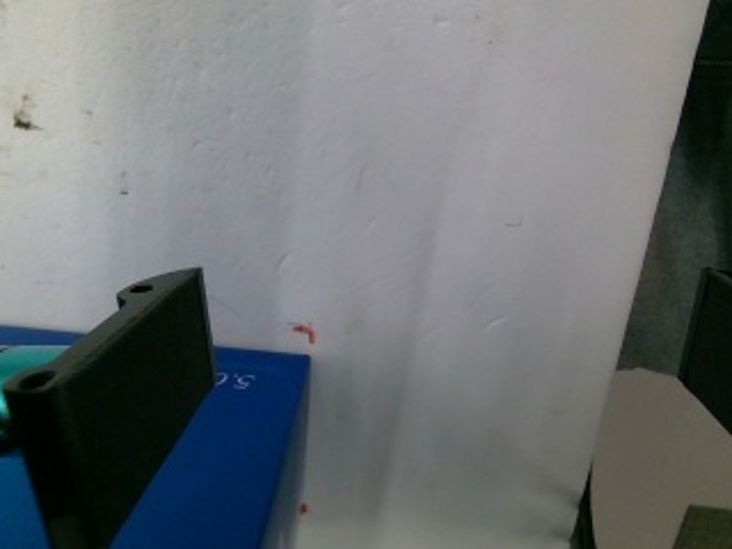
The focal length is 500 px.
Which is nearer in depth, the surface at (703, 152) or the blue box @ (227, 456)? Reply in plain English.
The blue box @ (227, 456) is closer to the camera.
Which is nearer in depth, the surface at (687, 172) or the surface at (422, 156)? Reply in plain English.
The surface at (422, 156) is closer to the camera.
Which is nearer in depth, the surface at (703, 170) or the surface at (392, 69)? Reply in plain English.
The surface at (392, 69) is closer to the camera.
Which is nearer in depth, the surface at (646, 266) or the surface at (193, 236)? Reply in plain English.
The surface at (193, 236) is closer to the camera.
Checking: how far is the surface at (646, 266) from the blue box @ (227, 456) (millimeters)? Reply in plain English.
Straight line: 264 mm.
